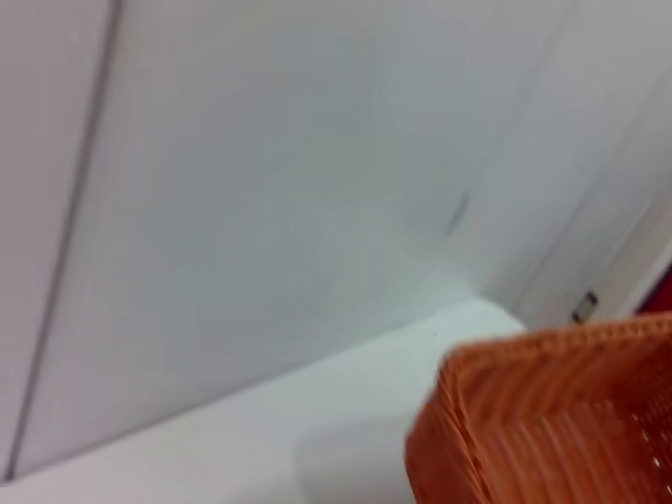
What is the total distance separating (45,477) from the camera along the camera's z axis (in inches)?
16.33

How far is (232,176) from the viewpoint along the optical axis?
0.379 metres
